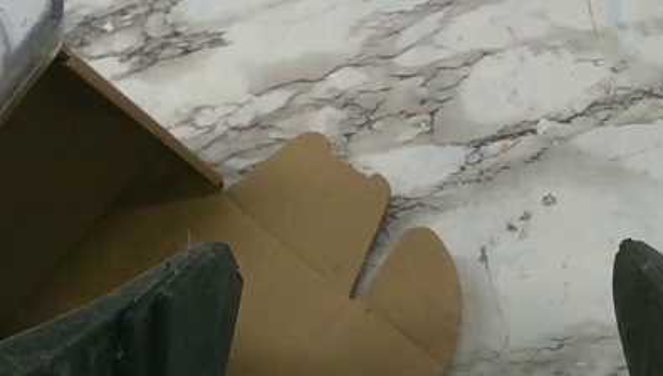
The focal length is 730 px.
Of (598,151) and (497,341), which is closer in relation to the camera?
(497,341)

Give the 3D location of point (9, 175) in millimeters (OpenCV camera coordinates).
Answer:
(-125, -5, 310)

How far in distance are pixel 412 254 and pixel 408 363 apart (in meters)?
0.04

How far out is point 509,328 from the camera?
27.3cm

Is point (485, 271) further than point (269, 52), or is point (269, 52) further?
point (269, 52)

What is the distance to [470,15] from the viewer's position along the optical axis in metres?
0.36

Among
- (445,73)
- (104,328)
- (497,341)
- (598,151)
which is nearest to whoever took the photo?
(104,328)

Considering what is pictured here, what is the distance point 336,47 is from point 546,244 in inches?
6.27

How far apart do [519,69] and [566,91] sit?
0.03 metres

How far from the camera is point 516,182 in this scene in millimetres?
302

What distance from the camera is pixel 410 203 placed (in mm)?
318

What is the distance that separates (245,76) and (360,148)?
0.09 m

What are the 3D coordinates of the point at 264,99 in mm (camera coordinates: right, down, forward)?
(-32, -45, 382)

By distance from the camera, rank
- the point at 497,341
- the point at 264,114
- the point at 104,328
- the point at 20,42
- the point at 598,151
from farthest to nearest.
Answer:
the point at 264,114 → the point at 598,151 → the point at 497,341 → the point at 20,42 → the point at 104,328

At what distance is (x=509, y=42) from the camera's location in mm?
340

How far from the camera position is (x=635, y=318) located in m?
0.13

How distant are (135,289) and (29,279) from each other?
26.2cm

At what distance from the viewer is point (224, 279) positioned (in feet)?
0.48

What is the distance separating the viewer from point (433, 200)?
1.029 ft

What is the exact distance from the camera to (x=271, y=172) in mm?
351

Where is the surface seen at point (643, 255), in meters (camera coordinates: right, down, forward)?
(0.057, 0.012, 0.125)

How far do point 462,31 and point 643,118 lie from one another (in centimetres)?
10.3

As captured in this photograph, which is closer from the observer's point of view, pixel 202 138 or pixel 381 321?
pixel 381 321
